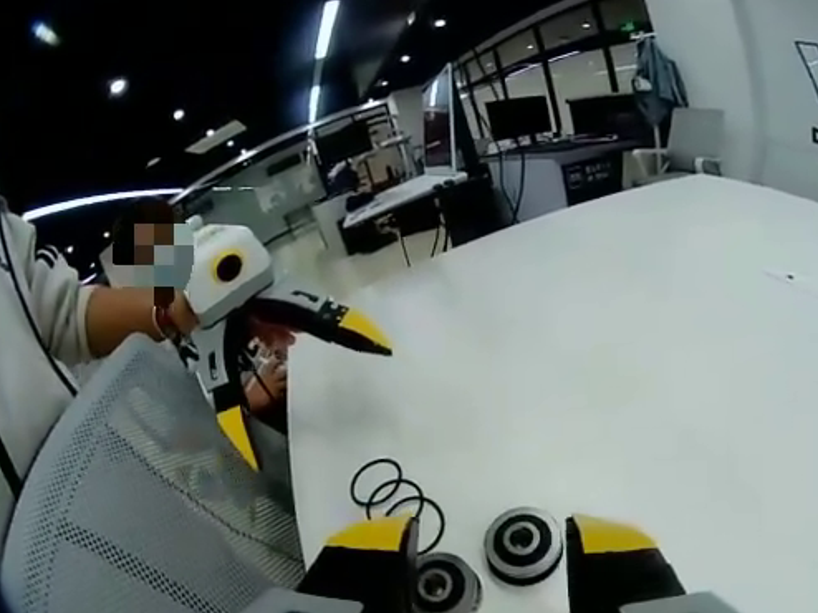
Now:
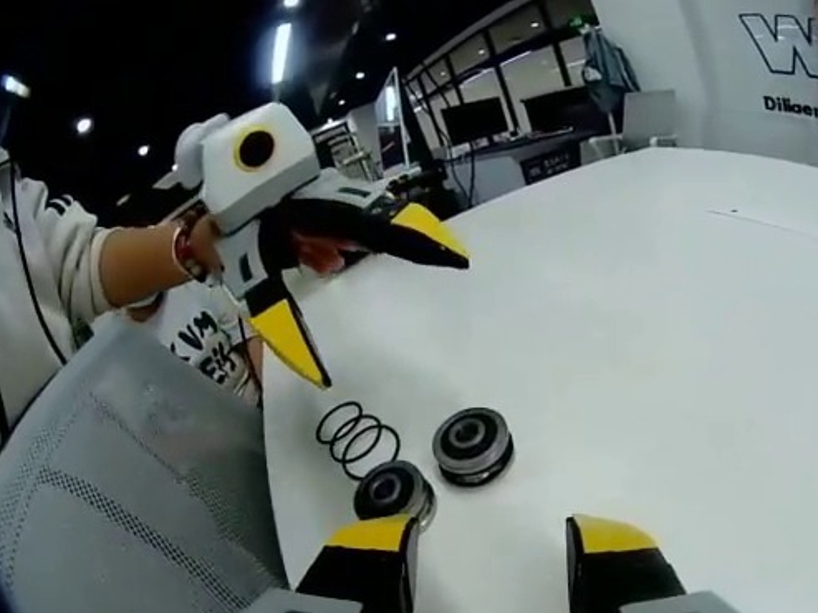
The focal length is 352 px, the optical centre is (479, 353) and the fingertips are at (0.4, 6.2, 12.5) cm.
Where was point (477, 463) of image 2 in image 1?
[529, 568]
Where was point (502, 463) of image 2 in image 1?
[552, 566]
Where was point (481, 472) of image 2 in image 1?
[530, 573]
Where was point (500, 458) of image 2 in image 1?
[552, 563]
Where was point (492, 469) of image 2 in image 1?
[542, 574]
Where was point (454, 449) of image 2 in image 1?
[508, 554]
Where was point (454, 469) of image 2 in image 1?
[504, 569]
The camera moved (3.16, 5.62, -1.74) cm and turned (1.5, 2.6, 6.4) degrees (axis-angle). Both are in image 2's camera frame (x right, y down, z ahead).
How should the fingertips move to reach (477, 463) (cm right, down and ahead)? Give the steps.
Same point in image 1: (529, 568)
Lens distortion: too large to triangulate
Depth by eye ≈ 16.7 cm
Right of the camera ≈ -0.1 cm
Down from the camera ≈ 5.4 cm
Offset = (right, down, depth) - fingertips = (-0.1, 5.4, 16.7) - (0.4, 6.2, 12.5) = (-0.5, -0.8, 4.2) cm
Would closing now pinch that exact spot? no
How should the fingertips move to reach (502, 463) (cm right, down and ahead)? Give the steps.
Same point in image 1: (552, 566)
Lens distortion: too large to triangulate
Depth by eye ≈ 17.1 cm
Right of the camera ≈ 1.1 cm
Down from the camera ≈ 5.5 cm
Offset = (right, down, depth) - fingertips = (1.1, 5.5, 17.1) - (0.4, 6.2, 12.5) = (0.7, -0.7, 4.6) cm
Would closing now pinch that exact spot? no
